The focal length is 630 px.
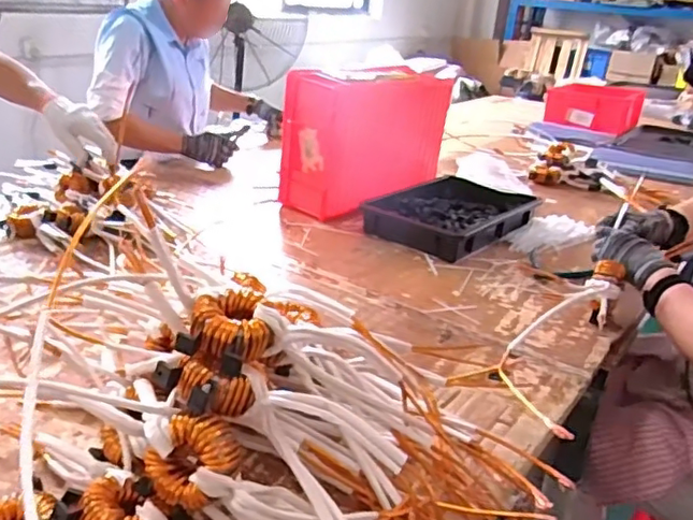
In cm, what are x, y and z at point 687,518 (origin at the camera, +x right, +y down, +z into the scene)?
(50.6, 38.5, 96.1)

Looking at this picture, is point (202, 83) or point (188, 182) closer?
point (188, 182)

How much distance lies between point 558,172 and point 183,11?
3.412ft

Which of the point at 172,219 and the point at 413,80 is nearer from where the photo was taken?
the point at 172,219

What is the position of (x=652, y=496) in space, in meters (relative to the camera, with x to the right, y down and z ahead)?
(0.465, 0.360, 0.978)

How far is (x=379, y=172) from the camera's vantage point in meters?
1.364

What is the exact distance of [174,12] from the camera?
1.532 metres

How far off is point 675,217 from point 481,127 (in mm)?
979

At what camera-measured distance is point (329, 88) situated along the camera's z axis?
4.020 feet

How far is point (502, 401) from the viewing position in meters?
0.771

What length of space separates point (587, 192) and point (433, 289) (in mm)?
803

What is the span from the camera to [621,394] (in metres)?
1.162

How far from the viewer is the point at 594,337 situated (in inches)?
37.38

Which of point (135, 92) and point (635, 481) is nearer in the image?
point (635, 481)

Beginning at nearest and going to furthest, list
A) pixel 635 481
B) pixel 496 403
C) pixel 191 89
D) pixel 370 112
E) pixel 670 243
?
pixel 496 403 < pixel 635 481 < pixel 670 243 < pixel 370 112 < pixel 191 89

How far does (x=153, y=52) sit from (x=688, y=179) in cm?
146.6

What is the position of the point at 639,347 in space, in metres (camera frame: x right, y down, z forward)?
(0.560, 0.167, 1.230)

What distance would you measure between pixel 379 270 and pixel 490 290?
0.626 feet

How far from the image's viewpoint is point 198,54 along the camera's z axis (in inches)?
64.44

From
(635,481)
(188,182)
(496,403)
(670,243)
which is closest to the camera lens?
(496,403)

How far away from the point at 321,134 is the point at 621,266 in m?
0.603

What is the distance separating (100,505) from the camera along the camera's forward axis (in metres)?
0.503

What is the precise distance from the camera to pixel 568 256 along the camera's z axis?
1.222m
